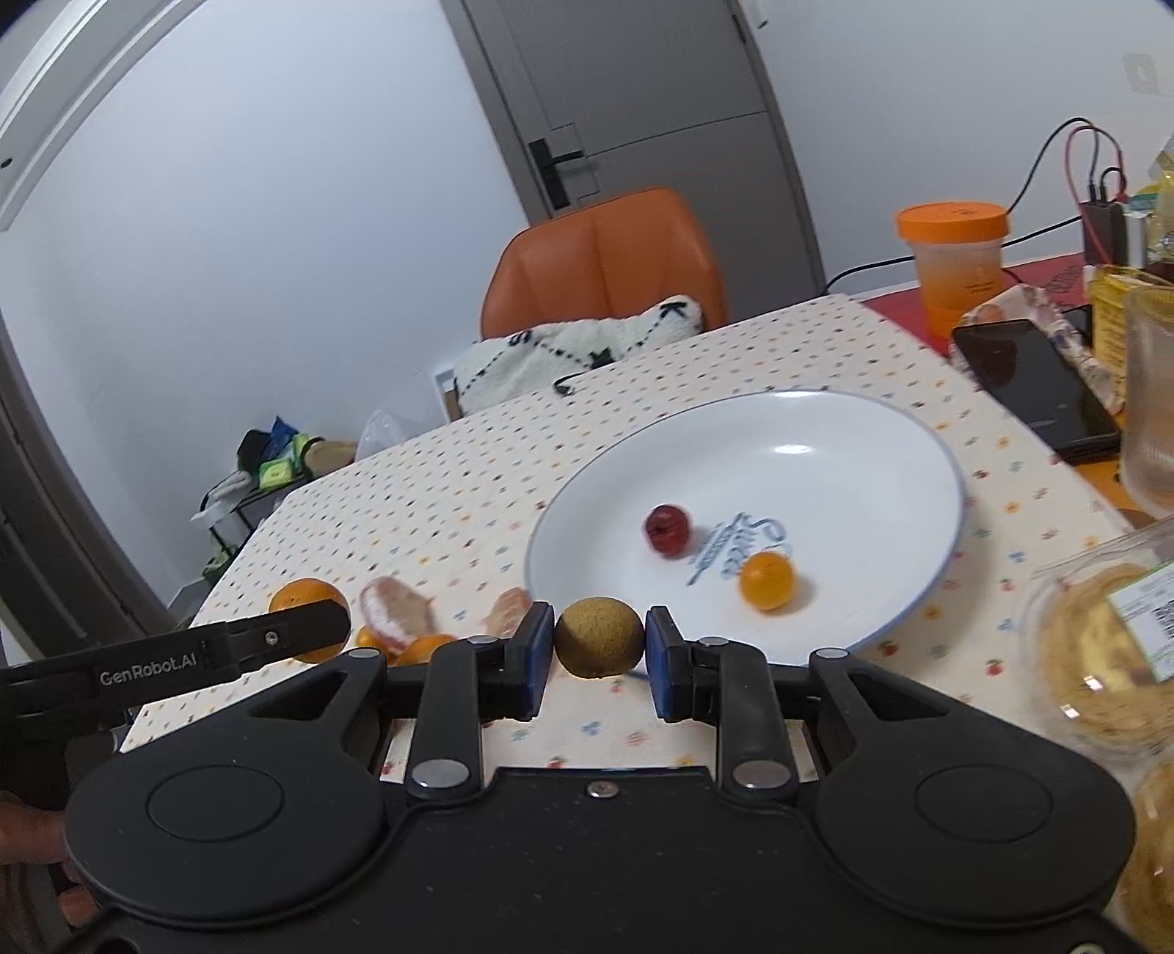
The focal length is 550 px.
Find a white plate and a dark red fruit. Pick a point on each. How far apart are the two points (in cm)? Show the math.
White plate: at (833, 481), depth ~ 27.0 cm
Dark red fruit: at (666, 528), depth ~ 27.0 cm
Gap across the image ~ 9.2 cm
Depth gap = 27.0 - 27.0 = 0.0 cm
Distance = sqrt(gap across the image**2 + depth gap**2) = sqrt(9.2**2 + 0.0**2) = 9.2 cm
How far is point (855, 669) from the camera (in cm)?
8.2
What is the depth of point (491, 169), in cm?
147.5
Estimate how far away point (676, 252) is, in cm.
85.1
